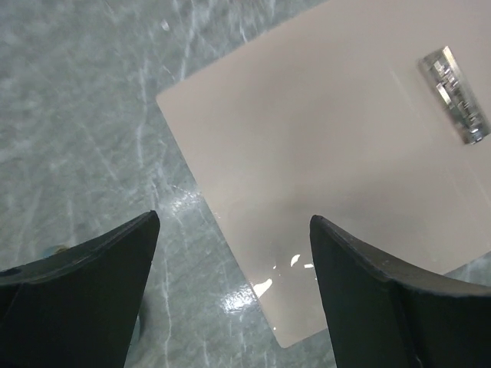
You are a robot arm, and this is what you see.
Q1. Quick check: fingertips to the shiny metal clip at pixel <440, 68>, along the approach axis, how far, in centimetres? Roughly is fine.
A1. 21

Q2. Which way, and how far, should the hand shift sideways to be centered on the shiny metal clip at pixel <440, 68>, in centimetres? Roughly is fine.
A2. 20 right

